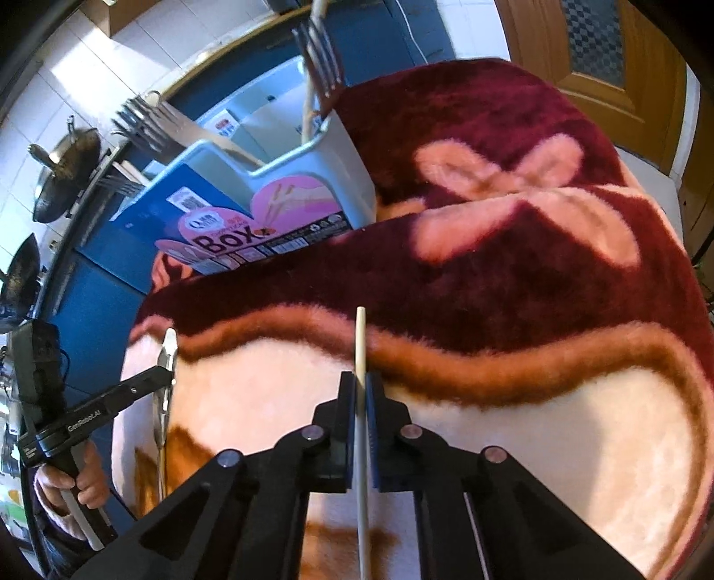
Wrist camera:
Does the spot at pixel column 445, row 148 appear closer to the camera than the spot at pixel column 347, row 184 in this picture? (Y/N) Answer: N.
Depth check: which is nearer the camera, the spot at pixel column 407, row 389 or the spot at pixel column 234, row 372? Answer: The spot at pixel column 407, row 389.
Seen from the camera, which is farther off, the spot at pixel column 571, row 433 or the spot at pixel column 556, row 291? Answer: The spot at pixel column 556, row 291.
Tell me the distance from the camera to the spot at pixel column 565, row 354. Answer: 3.7 in.
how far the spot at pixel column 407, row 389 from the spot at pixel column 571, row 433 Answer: 3.1 in.
